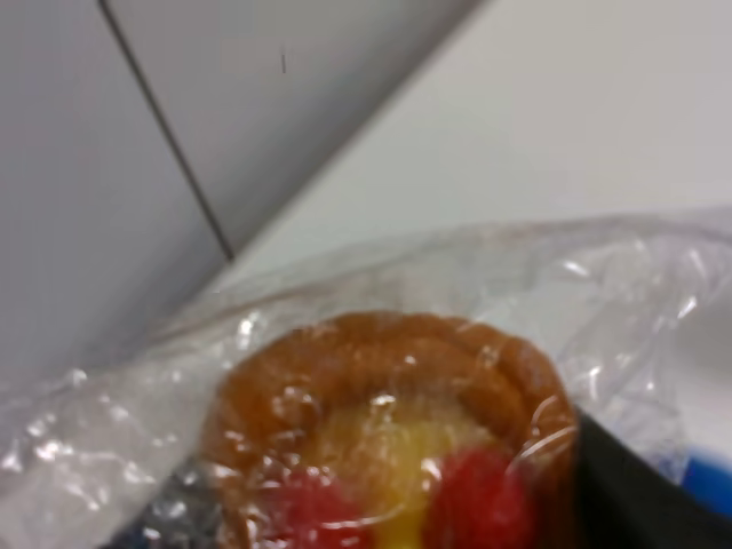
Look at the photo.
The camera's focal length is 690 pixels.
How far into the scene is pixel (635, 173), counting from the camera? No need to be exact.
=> About 40 centimetres.
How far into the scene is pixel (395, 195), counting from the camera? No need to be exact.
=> About 40 centimetres.
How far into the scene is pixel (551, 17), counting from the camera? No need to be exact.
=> About 46 centimetres.
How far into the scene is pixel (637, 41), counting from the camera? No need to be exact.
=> About 45 centimetres.
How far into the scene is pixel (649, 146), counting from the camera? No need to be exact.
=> About 41 centimetres.
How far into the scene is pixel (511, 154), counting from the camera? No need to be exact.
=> About 41 centimetres.
